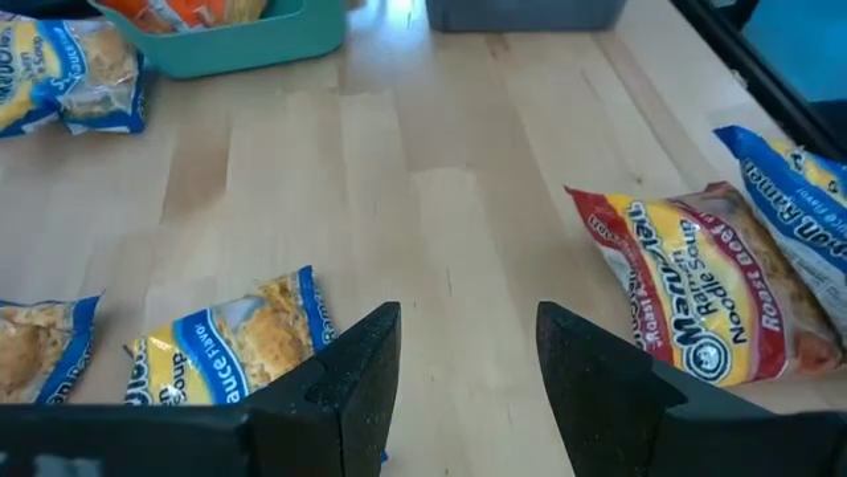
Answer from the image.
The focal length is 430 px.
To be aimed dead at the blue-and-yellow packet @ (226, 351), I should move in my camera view down.
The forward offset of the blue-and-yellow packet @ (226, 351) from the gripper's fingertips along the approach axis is 95mm.
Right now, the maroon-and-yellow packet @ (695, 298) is 159mm from the gripper tips.
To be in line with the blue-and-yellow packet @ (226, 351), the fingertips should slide 116mm to the left.
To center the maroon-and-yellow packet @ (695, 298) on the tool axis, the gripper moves 122mm to the right and 43mm down.
